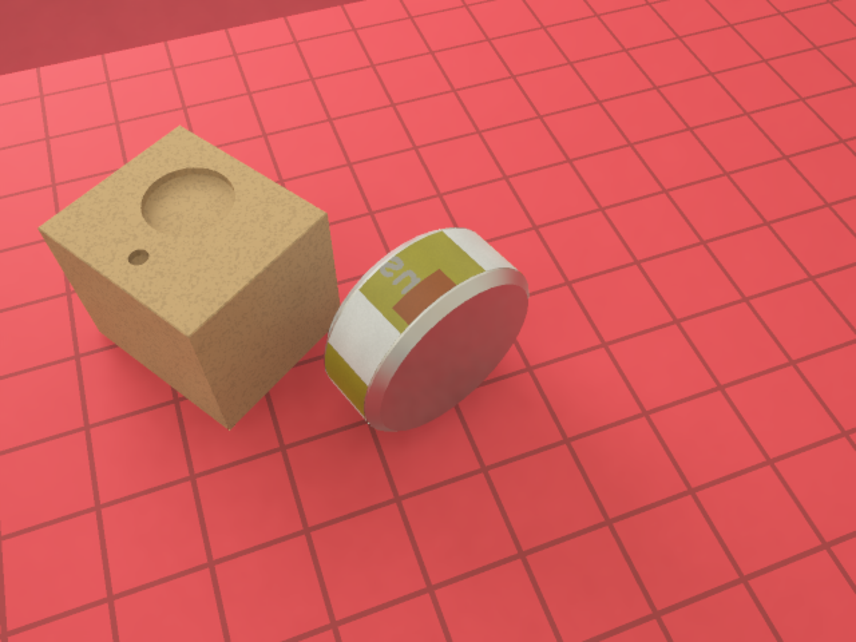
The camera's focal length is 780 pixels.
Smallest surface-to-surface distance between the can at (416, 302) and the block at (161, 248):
0.03 metres
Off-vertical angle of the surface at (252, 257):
90°
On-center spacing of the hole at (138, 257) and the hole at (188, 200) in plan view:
0.03 metres
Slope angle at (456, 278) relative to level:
6°
